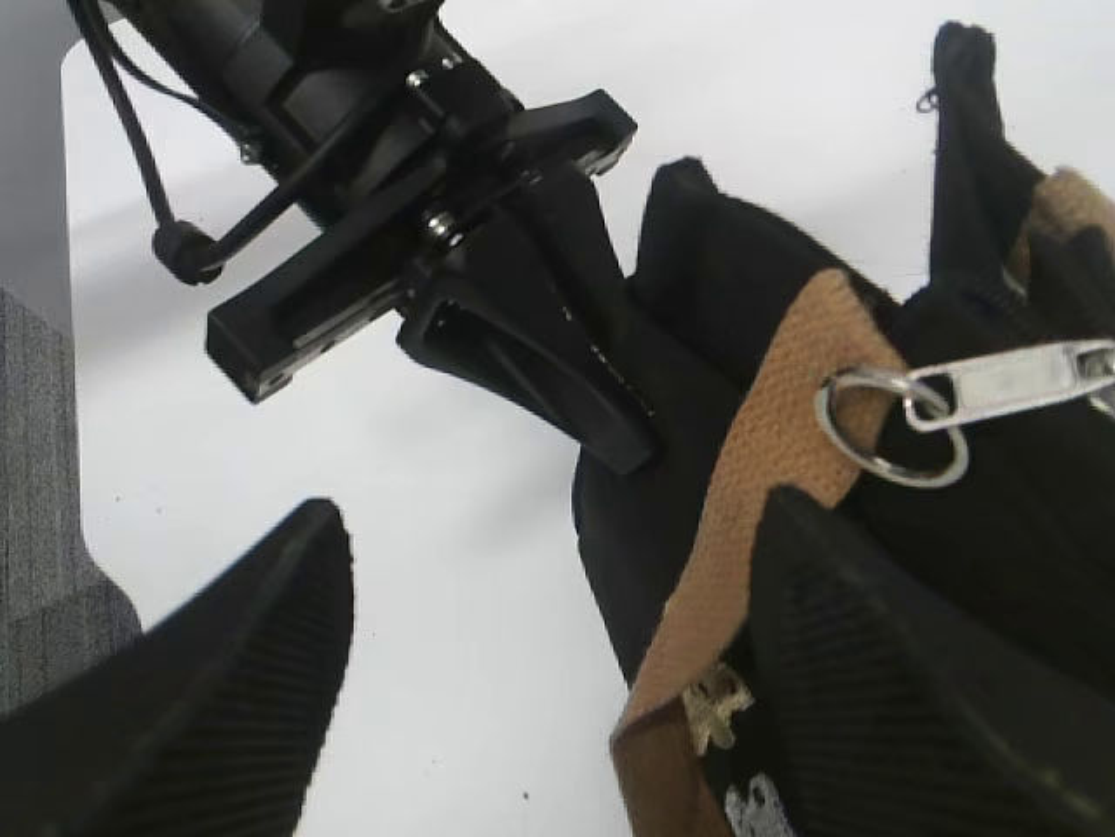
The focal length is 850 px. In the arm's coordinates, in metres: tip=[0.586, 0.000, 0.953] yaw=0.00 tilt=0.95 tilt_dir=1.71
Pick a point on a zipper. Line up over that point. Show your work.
Zipper: pixel (957, 410)
Where the gripper would land: (636, 702)
Gap right in the picture: about 0.061 m
Gap up in the picture: about 0.023 m
Picture right, in the arm's axes = (cos(yaw), sin(yaw)) = (cos(0.00), sin(0.00)) = (1.000, 0.000)
Picture up, in the arm's axes = (-sin(yaw), cos(yaw)) = (0.000, 1.000)
Move = gap right * picture right + gap up * picture up = 0.061 * (1.000, 0.000) + 0.023 * (0.000, 1.000) = (0.061, 0.023) m
Target = tip + move = (0.586, 0.000) + (0.061, 0.023) = (0.647, 0.023) m
Distance to move = sqrt(0.061^2 + 0.023^2) = 0.065 m
Lined up to begin with (within 0.02 m)? 0.065 >= 0.02, so no
